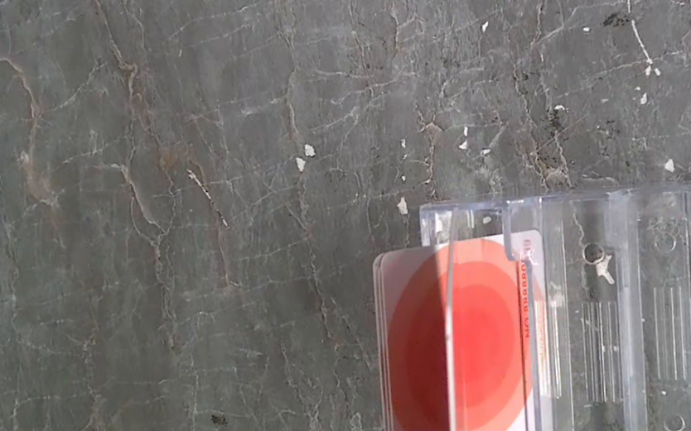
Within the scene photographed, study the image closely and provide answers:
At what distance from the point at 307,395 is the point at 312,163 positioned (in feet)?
0.34

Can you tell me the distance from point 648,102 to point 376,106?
116mm

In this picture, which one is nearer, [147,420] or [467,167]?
[467,167]

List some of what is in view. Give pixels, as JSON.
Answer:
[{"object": "credit cards", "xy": [415, 358]}]

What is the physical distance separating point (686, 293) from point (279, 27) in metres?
0.21

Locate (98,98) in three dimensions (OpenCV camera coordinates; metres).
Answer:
(-0.122, -0.057, 0.320)

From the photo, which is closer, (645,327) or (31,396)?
(645,327)

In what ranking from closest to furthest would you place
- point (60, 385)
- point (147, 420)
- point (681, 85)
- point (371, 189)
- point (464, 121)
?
point (681, 85) → point (464, 121) → point (371, 189) → point (147, 420) → point (60, 385)

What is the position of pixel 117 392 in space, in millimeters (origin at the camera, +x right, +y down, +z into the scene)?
(-114, 87, 326)

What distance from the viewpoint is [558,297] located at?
0.22m

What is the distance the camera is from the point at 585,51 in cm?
20.9

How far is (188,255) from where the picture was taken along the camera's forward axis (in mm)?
301

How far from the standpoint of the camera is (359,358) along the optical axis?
0.26 m

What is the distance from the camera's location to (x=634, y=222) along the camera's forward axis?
0.669 feet

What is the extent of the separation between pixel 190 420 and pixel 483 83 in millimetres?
215

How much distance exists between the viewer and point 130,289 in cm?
31.8

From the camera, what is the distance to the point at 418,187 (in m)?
0.24

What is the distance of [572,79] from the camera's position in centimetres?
21.2
